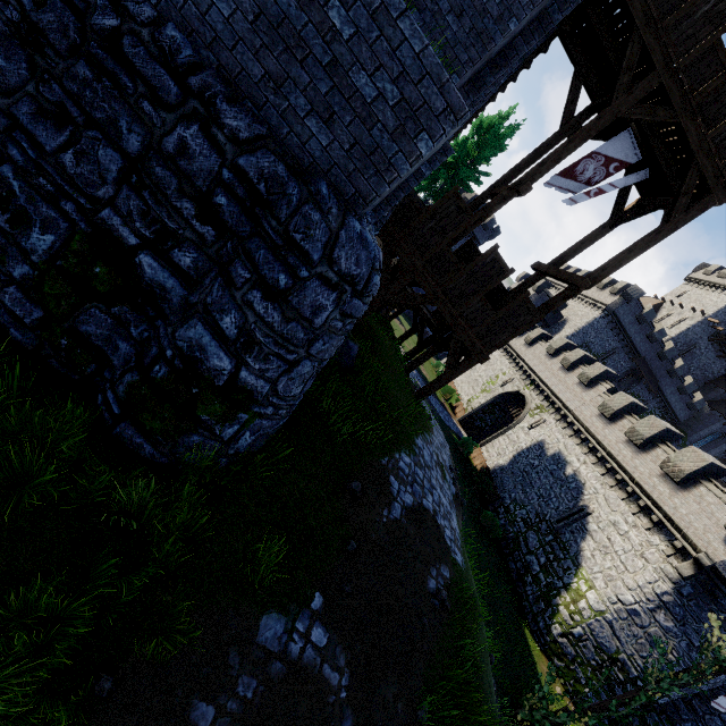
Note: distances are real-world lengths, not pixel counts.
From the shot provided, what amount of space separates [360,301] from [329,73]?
9.32 feet

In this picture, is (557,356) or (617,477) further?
(557,356)

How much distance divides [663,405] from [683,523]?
39687 mm

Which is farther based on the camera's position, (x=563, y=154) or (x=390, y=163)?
(x=563, y=154)

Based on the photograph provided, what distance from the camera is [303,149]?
15.7ft

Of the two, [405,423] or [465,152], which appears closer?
[405,423]

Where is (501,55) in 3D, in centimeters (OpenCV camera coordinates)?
(359, -797, 939)

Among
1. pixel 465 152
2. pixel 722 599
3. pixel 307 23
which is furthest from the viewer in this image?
pixel 465 152

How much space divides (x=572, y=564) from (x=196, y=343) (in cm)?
2227

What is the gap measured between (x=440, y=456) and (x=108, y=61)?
1157 centimetres

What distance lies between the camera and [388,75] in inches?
175

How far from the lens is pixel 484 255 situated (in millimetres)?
11375

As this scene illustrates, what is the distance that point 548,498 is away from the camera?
901 inches

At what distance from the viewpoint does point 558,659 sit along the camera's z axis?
17.2m

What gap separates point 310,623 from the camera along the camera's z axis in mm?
5445

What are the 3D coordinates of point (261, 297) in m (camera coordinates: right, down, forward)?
(-1.35, -0.86, 4.81)

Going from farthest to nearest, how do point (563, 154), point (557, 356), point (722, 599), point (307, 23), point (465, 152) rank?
point (557, 356) → point (465, 152) → point (722, 599) → point (563, 154) → point (307, 23)

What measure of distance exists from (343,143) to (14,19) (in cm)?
397

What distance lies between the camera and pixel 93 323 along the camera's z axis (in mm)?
5031

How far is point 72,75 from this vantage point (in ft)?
14.3

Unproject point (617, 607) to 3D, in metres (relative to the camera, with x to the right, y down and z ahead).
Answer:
(11.66, 11.20, 16.62)

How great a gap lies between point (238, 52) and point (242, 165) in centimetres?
128

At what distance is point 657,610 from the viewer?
1595 centimetres
